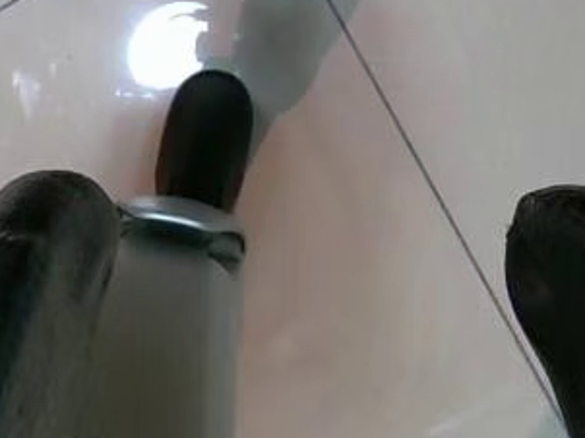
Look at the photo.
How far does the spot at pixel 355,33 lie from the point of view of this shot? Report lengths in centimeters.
61.3 centimeters
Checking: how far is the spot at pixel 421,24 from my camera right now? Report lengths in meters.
0.613 meters
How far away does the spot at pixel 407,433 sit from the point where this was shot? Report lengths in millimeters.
706 millimeters
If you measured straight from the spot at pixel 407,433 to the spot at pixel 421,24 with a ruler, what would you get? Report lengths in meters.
0.358 meters
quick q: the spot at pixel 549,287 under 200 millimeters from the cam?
yes
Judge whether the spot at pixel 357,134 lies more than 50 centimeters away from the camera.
yes
